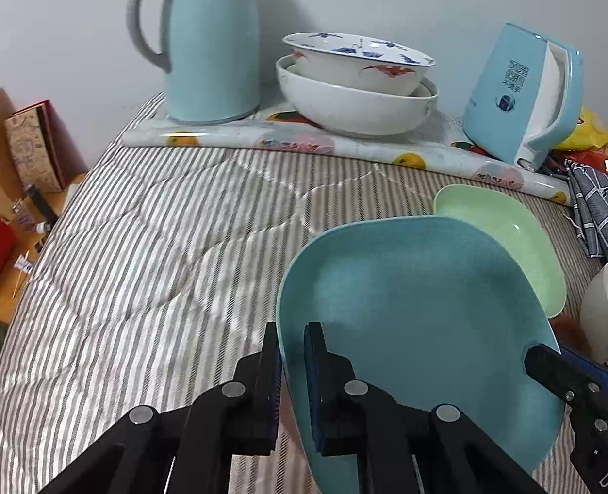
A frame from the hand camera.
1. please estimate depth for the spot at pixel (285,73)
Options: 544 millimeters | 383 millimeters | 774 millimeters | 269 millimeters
269 millimeters
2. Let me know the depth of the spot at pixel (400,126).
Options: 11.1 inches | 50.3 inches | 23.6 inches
11.1 inches
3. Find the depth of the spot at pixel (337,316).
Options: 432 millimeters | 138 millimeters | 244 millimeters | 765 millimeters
138 millimeters
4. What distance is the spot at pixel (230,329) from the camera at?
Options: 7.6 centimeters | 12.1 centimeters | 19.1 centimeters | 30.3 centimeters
19.1 centimeters
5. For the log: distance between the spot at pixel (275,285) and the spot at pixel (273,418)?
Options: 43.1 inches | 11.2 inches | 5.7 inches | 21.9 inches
5.7 inches
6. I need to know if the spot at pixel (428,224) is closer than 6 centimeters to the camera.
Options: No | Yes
No
